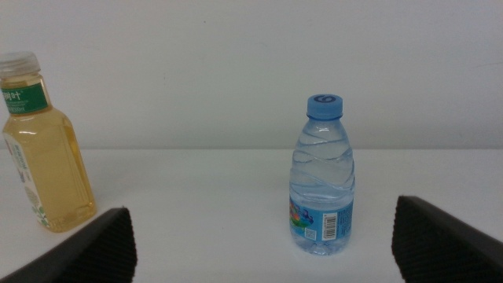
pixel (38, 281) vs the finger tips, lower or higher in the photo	lower
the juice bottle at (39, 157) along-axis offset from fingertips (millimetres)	259
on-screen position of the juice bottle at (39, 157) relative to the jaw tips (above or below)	above
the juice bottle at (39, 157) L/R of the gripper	left
